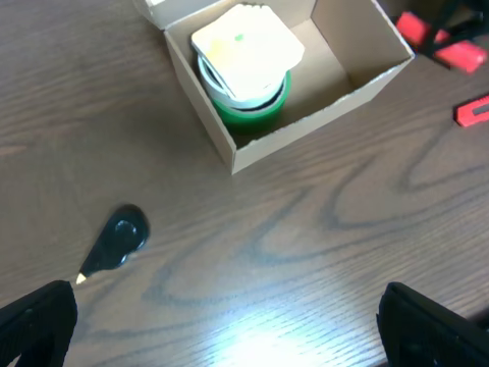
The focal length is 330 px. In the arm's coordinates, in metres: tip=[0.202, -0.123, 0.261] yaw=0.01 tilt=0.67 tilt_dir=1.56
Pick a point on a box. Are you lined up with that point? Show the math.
Box: at (359, 52)
Spot straight below the gripper: (219, 267)
Gap right in the picture ≈ 0.152 m
Gap up in the picture ≈ 0.232 m
Picture right, in the arm's axes = (cos(yaw), sin(yaw)) = (cos(0.01), sin(0.01)) = (1.000, 0.010)
Picture up, in the arm's axes = (-sin(yaw), cos(yaw)) = (-0.010, 1.000)
Move = gap right × picture right + gap up × picture up = 0.152 × (1.000, 0.010) + 0.232 × (-0.010, 1.000) = (0.150, 0.234) m
Target = tip + move = (0.202, -0.123) + (0.150, 0.234) = (0.352, 0.111) m
Length of the move = √(0.150² + 0.234²) = 0.278 m
Lined up (within 0.02 m)? 0.278 ≥ 0.02, so no
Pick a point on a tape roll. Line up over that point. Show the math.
Tape roll: at (216, 92)
Spot straight below the gripper: (219, 267)
Gap right in the picture ≈ -0.004 m
Gap up in the picture ≈ 0.163 m
Picture right, in the arm's axes = (cos(yaw), sin(yaw)) = (cos(0.01), sin(0.01)) = (1.000, 0.010)
Picture up, in the arm's axes = (-sin(yaw), cos(yaw)) = (-0.010, 1.000)
Move = gap right × picture right + gap up × picture up = -0.004 × (1.000, 0.010) + 0.163 × (-0.010, 1.000) = (-0.006, 0.163) m
Target = tip + move = (0.202, -0.123) + (-0.006, 0.163) = (0.196, 0.040) m
Length of the move = √((-0.006)² + 0.163²) = 0.163 m
Already lined up (within 0.02 m)? 0.163 ≥ 0.02, so no
